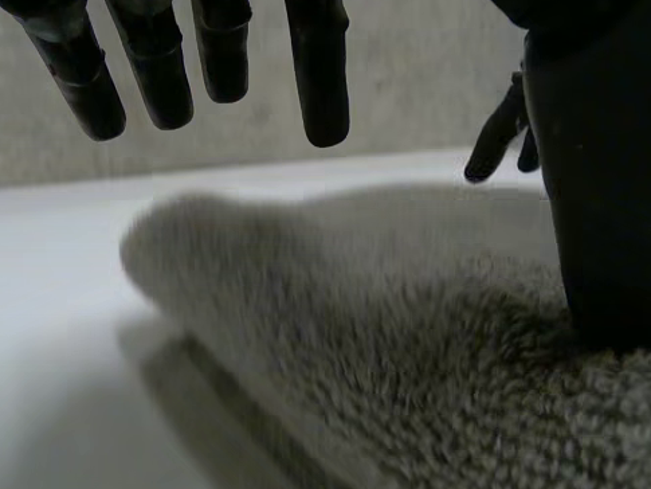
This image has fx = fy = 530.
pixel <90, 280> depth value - 15 in
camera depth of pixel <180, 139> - 28 in
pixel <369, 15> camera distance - 32 in
